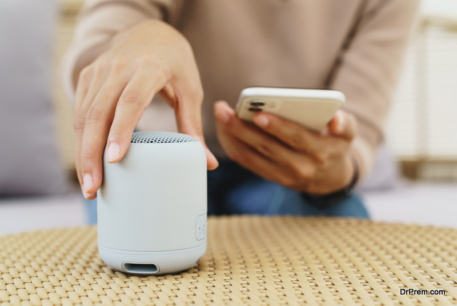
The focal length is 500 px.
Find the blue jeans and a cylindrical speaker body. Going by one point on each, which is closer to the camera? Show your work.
Blue jeans: at (260, 197), depth ≈ 66.1 cm
Cylindrical speaker body: at (154, 205), depth ≈ 32.1 cm
Compare the depths: 32.1 < 66.1
Closer: cylindrical speaker body
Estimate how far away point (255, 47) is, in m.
0.627
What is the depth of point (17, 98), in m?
0.749
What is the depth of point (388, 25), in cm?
65.6
